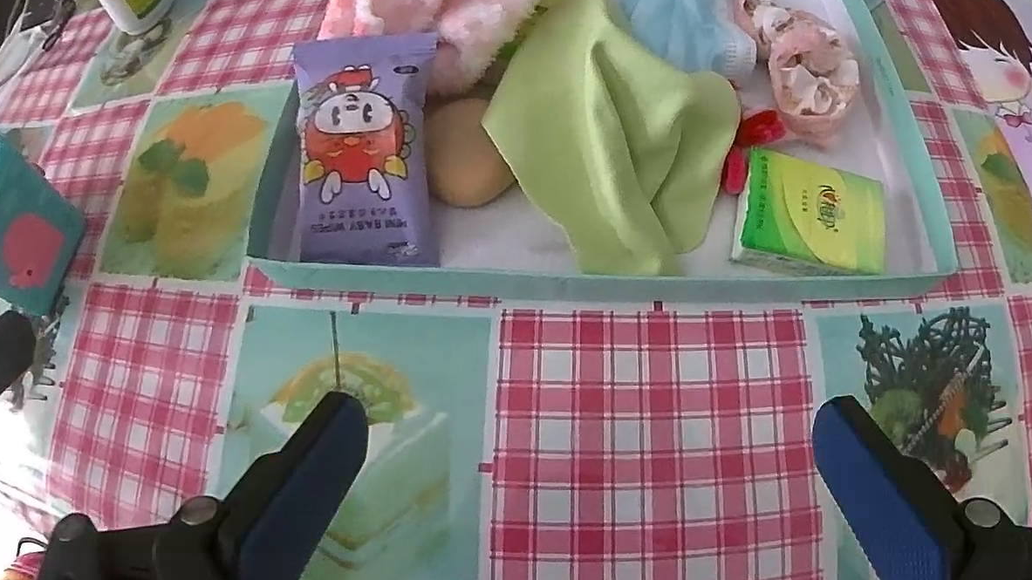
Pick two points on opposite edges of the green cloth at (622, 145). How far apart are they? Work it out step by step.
True size ~ 10.1 cm
Edge pixels: (497, 88), (718, 190)
Size in pixels = sqrt((718 - 497)**2 + (190 - 88)**2) = 243 px
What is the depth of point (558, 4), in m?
0.228
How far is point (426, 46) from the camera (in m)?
0.195
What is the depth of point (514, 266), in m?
0.213
